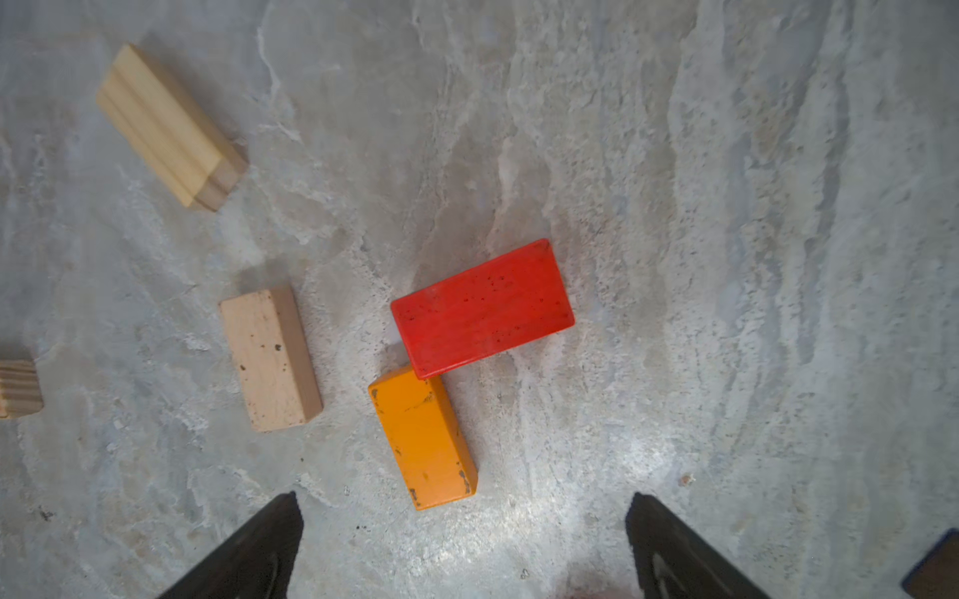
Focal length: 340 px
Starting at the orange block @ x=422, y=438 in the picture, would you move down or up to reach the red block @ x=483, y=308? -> Up.
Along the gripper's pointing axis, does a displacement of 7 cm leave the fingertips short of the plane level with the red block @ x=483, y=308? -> No.
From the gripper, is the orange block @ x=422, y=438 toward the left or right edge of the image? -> Left.
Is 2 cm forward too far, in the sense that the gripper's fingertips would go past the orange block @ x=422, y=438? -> No.
